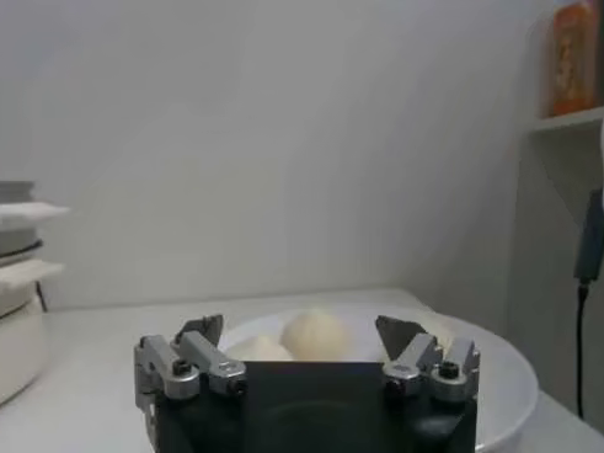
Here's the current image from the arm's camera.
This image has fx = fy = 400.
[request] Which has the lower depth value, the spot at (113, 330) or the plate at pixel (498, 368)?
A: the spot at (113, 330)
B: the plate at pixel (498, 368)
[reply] B
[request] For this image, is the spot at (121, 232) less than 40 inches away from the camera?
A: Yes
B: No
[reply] A
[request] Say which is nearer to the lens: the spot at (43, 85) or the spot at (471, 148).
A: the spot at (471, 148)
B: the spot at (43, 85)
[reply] B
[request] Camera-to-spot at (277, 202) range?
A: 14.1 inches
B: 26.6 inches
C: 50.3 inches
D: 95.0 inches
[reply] B
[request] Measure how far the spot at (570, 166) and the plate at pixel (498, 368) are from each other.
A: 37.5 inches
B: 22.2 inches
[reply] B
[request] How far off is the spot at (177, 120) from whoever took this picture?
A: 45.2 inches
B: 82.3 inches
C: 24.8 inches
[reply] C
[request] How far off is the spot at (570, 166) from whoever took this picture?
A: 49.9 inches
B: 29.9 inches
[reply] B
